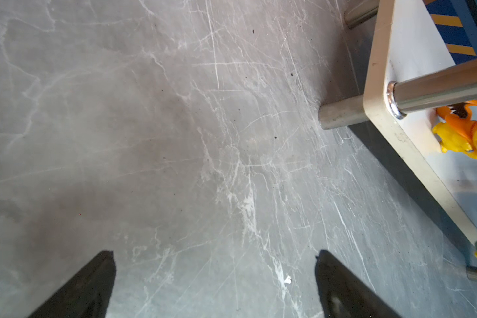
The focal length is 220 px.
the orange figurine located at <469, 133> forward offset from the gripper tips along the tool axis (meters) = 0.112
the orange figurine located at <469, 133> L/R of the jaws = right
